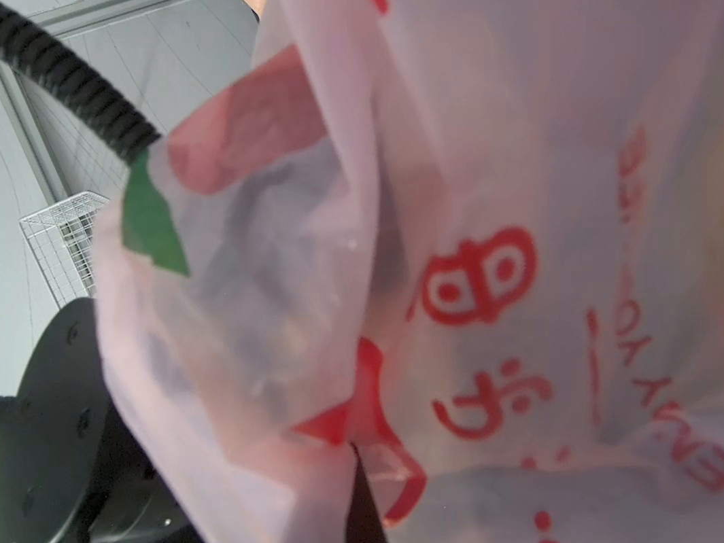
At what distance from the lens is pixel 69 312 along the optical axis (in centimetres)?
12.7

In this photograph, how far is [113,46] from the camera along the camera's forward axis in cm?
65.4

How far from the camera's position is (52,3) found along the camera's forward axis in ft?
1.90

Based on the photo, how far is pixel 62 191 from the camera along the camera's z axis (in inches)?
24.81

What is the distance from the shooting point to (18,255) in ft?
2.04

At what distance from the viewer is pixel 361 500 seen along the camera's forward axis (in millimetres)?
77

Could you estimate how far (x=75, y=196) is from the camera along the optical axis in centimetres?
62.7

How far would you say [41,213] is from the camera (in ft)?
2.02

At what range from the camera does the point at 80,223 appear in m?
0.63
